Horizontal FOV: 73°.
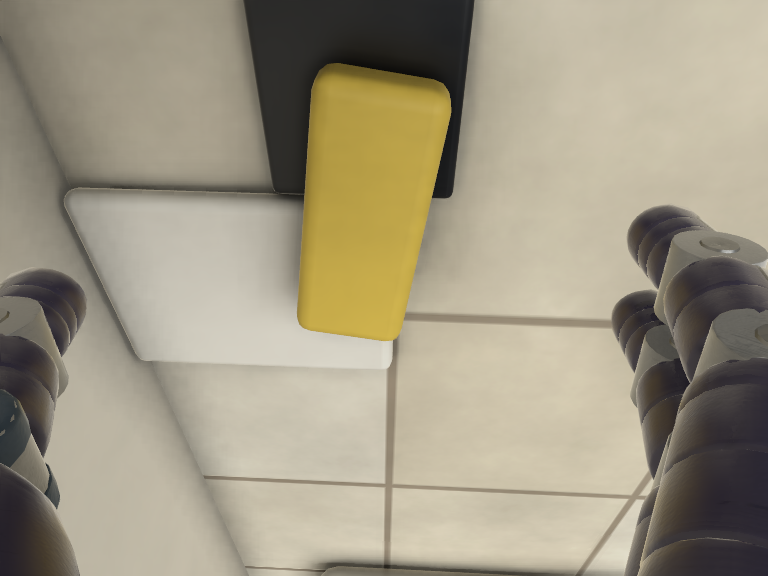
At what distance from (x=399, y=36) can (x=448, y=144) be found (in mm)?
51

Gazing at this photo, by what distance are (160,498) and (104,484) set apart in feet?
0.283

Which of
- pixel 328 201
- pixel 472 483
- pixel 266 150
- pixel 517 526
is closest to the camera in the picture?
pixel 328 201

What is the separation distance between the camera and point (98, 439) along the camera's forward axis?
1.000 feet

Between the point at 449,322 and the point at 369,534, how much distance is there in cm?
32.9

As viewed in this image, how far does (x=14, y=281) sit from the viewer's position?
0.116 metres

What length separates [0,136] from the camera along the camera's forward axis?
0.223m

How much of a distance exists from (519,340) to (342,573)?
0.407 m

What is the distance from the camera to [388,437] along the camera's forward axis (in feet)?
1.373

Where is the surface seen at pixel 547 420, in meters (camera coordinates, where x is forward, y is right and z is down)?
(0.392, 0.123, 0.100)

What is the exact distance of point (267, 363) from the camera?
13.30 inches

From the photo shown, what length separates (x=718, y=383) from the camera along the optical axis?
6.6cm

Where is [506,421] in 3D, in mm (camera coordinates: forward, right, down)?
(396, 93, 102)

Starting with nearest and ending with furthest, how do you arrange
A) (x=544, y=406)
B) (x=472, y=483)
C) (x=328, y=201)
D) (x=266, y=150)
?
(x=328, y=201)
(x=266, y=150)
(x=544, y=406)
(x=472, y=483)

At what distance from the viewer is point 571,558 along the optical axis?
0.565m

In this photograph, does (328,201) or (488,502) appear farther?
(488,502)

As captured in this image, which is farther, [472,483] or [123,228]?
[472,483]

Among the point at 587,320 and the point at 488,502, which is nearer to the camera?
the point at 587,320

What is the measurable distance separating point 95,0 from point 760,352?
0.251 meters

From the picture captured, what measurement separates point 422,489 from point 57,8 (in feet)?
1.414

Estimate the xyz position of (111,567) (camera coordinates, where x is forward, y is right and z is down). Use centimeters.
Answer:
(32.4, -17.0, 17.4)

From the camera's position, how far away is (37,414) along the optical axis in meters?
0.086

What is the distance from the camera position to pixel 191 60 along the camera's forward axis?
224 mm
